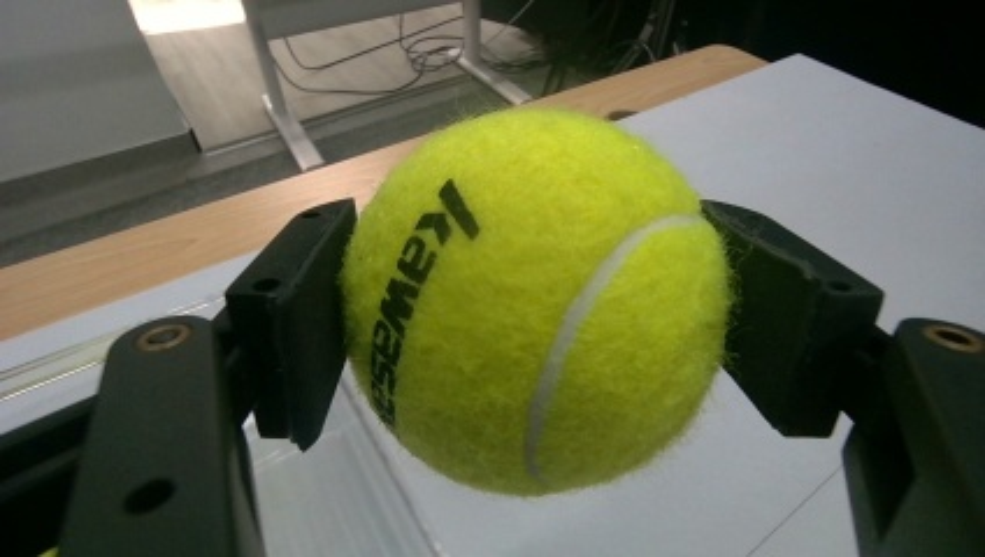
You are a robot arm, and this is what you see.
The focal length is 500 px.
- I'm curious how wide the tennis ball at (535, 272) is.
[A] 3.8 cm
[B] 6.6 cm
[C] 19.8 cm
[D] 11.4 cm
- [B]
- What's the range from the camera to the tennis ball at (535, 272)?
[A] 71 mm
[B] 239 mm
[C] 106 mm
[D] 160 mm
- [A]
